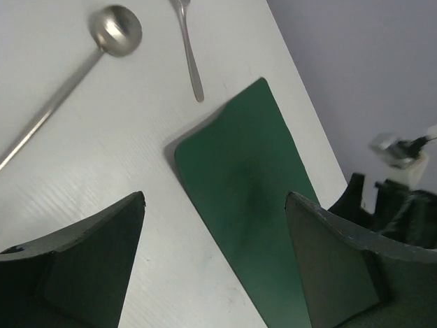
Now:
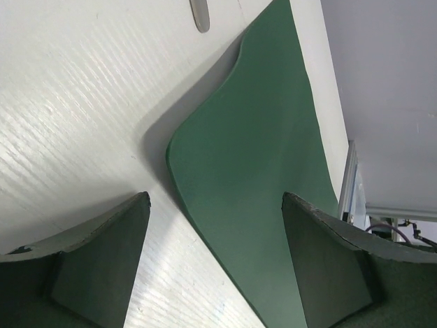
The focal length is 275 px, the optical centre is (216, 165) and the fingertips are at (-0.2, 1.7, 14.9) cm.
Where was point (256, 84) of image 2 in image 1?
[237, 130]
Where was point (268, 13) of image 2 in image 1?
[248, 91]
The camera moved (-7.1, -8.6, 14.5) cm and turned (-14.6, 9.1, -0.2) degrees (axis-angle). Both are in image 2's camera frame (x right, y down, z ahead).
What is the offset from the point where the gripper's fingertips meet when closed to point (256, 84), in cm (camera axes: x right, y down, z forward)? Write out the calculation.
Match in image 1: (237, 130)
Lens distortion: small
With the camera's turn undone = (237, 130) rotated by (14.6, -9.1, 0.2) degrees = (193, 55)
Parallax in x = 193 - 256 = -63 px
Pixels from centre = 193 - 216 = -23 px
Depth = (focal length * move right - pixels from centre * move ahead) / parallax = (275 * (-7.1) - (-23) * 14.5) / (-63) = (-1952.5 - (-333.5)) / (-63) = -1619 / (-63) = 25.7 cm
Right of the camera = (x - centre x) * depth / focal length = (256 - 216) * 25.7 / 275 = 3.7 cm
Down from the camera = (y - centre y) * depth / focal length = (84 - 165) * 25.7 / 275 = -7.6 cm
Offset = (right, down, depth) - fingertips = (3.7, -7.6, 25.7) - (-0.2, 1.7, 14.9) = (3.9, -9.3, 10.8) cm
If I closed now, would that point be between the fingertips? no
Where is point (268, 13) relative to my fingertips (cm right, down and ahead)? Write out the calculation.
Match in image 1: (248, 91)
Lens distortion: small
With the camera's turn undone = (248, 91) rotated by (14.6, -9.1, 0.2) degrees = (205, 9)
Parallax in x = 205 - 268 = -63 px
Pixels from centre = 205 - 216 = -11 px
Depth = (focal length * move right - pixels from centre * move ahead) / parallax = (275 * (-7.1) - (-11) * 14.5) / (-63) = (-1952.5 - (-159.5)) / (-63) = -1793 / (-63) = 28.5 cm
Right of the camera ~ 5.4 cm
Down from the camera ~ -16.0 cm
Offset = (right, down, depth) - fingertips = (5.4, -16.0, 28.5) - (-0.2, 1.7, 14.9) = (5.6, -17.7, 13.6) cm
If I closed now, would that point be between the fingertips? no
